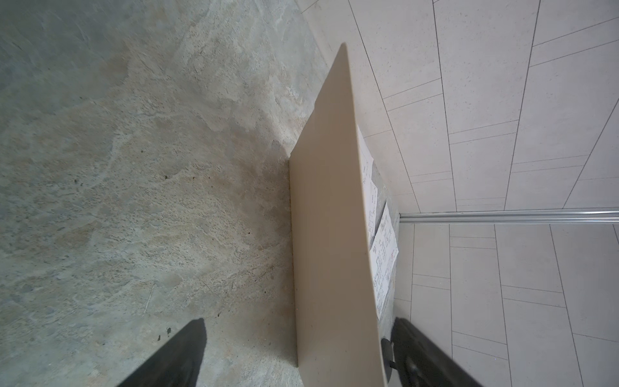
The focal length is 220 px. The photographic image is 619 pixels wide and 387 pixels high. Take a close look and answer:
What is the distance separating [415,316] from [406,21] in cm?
81.7

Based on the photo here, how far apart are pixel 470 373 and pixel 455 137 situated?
64.4 cm

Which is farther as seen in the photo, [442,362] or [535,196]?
[535,196]

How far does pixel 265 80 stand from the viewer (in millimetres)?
306

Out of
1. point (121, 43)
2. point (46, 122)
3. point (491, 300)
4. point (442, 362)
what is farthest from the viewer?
point (491, 300)

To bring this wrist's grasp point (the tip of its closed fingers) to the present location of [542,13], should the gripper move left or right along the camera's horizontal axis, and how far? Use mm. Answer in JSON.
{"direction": "right", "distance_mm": 374}

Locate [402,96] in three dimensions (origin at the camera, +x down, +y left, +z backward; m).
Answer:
(-0.235, -0.239, -0.502)

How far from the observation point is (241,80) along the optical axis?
0.891 ft

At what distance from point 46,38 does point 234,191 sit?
0.556 feet

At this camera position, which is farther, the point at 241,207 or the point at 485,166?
the point at 485,166

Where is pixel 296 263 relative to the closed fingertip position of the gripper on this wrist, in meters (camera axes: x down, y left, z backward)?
(0.029, 0.005, -0.222)

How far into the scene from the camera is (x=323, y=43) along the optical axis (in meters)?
0.447

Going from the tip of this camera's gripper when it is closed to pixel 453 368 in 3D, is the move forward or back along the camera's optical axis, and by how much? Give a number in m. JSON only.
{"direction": "back", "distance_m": 0.029}

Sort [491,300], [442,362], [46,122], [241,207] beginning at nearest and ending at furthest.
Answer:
[442,362] → [46,122] → [241,207] → [491,300]

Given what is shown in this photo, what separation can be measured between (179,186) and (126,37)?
0.120 metres

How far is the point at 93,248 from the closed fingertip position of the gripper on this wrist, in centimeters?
16.3

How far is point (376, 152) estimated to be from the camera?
2.206 ft

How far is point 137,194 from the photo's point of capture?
17.9 centimetres

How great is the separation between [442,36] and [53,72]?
0.530 metres

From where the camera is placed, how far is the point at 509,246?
726 millimetres

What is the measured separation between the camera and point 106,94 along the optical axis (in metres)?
0.166

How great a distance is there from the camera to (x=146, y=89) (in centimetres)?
18.8

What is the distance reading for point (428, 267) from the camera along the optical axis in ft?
2.701

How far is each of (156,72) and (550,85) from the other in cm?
65.2

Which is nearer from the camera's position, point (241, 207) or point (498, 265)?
point (241, 207)

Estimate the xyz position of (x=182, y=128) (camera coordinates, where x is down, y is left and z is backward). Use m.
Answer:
(-0.069, 0.115, -0.210)

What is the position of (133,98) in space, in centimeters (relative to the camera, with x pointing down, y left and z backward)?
(-8.3, 13.9, -18.0)
